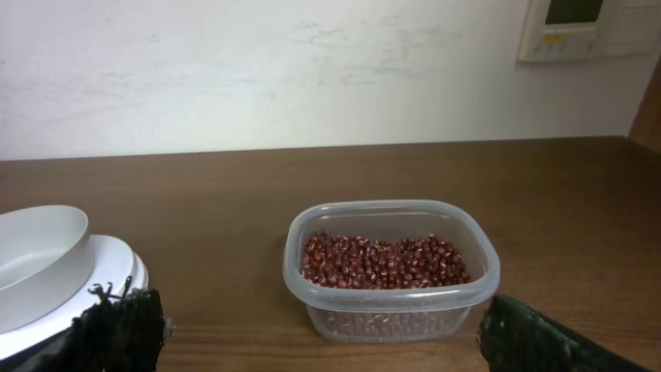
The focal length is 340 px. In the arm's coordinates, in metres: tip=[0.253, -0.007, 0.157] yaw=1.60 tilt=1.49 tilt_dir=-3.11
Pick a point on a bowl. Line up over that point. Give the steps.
Bowl: at (37, 253)
Spot straight below the gripper: below the image
Offset right in the image ≈ -0.284 m
Offset up in the image ≈ 0.176 m
Image right, in the arm's axes = (cos(yaw), sin(yaw)) = (cos(1.60), sin(1.60)) = (-0.029, 1.000)
Image up, in the arm's axes = (-sin(yaw), cos(yaw)) = (-1.000, -0.029)
Move = offset right × image right + offset up × image up = -0.284 × (-0.029, 1.000) + 0.176 × (-1.000, -0.029) = (-0.168, -0.289) m
New position = tip + move = (0.253, -0.007) + (-0.168, -0.289) = (0.085, -0.296) m
Distance to move = √((-0.168)² + (-0.289)²) = 0.334 m
Lined up before moving (within 0.02 m)? 0.334 ≥ 0.02, so no
